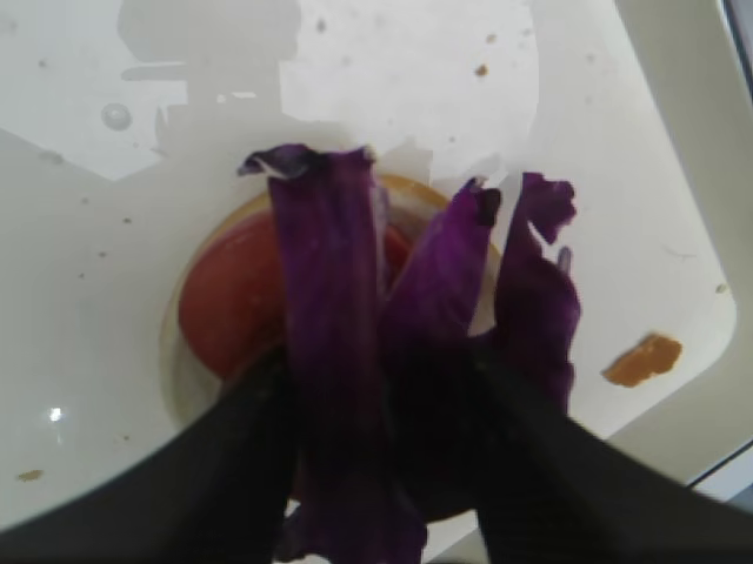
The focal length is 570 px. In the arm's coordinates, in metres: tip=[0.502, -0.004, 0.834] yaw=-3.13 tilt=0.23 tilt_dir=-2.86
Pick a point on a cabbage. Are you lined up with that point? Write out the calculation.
Cabbage: at (400, 389)
Spot straight below the gripper: (382, 388)
Gap right in the image ~ 0.002 m
Gap up in the image ~ 0.002 m
Image right, in the arm's axes = (cos(yaw), sin(yaw)) = (cos(-3.13), sin(-3.13)) = (-1.000, -0.012)
Image up, in the arm's axes = (-sin(yaw), cos(yaw)) = (0.012, -1.000)
Move = gap right * image right + gap up * image up = 0.002 * (-1.000, -0.012) + 0.002 * (0.012, -1.000) = (-0.002, -0.002) m
Target = tip + move = (0.502, -0.004) + (-0.002, -0.002) = (0.500, -0.006) m
Distance to move = sqrt((-0.002)**2 + (-0.002)**2) = 0.003 m
Lined up (within 0.02 m)? 0.003 < 0.02, so yes
